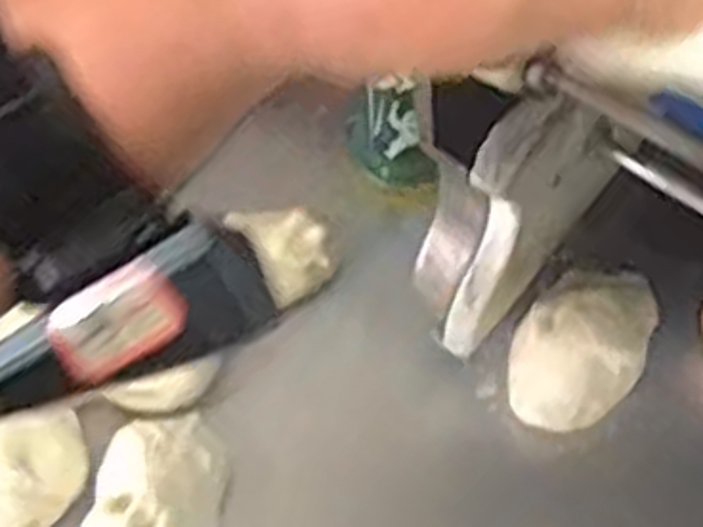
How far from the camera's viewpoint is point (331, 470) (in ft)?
2.02

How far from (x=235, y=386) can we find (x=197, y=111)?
14.52 inches

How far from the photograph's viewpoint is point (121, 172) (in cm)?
28.2

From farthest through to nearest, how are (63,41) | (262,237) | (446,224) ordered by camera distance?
(262,237) → (446,224) → (63,41)

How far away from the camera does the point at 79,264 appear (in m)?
0.29

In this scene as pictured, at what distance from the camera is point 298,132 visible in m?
0.72

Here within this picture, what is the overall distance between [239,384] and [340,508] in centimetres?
8.1

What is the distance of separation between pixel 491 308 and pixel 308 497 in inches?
5.13

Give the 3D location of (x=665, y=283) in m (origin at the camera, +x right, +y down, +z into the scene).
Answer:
(0.201, 0.013, 0.769)

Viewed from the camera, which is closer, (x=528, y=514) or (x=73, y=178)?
(x=73, y=178)

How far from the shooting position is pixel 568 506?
61.4 cm

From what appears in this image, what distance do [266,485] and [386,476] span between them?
6.1cm

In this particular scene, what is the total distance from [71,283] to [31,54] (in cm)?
5.6

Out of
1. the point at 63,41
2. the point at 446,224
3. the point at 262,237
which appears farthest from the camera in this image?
the point at 262,237

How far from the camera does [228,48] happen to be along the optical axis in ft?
0.86

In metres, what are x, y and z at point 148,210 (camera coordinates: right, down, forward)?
(-0.048, -0.013, 0.289)

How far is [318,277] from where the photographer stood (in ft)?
2.15

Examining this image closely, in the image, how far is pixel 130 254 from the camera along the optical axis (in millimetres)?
289

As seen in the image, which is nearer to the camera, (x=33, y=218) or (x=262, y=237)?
(x=33, y=218)

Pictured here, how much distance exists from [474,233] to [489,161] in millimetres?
84

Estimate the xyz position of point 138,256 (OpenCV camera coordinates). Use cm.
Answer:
(-5.0, -0.2, 28.8)

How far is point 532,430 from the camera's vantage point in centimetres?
62.7
